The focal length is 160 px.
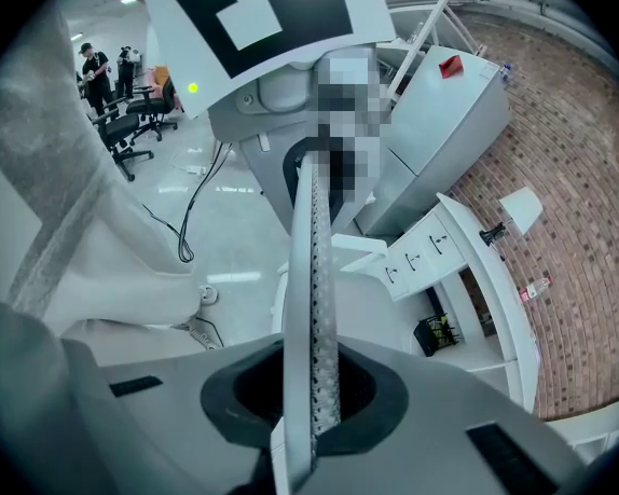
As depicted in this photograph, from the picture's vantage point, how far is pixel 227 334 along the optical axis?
0.70m

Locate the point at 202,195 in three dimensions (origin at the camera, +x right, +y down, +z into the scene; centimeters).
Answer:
(-82.2, -40.3, 108.6)

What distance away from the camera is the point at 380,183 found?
114.8cm

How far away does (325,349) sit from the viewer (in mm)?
61

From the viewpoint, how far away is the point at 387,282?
1.03m

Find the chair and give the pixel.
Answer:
(365, 310)

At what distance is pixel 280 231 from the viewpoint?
1134 millimetres

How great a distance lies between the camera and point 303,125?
0.09 m

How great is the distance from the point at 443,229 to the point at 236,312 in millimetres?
1146

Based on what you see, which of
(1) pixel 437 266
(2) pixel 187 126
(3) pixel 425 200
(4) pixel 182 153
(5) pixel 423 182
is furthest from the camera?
(2) pixel 187 126

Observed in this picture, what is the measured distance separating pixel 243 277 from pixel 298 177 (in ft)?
2.86

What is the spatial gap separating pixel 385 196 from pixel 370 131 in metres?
1.20

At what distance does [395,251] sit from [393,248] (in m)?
0.03

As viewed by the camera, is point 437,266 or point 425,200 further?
point 425,200

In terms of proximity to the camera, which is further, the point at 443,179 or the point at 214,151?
the point at 214,151

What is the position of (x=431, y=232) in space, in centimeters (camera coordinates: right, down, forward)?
(64.5, -8.3, 73.8)

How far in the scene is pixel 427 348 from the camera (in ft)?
3.12

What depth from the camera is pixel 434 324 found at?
3.583 ft
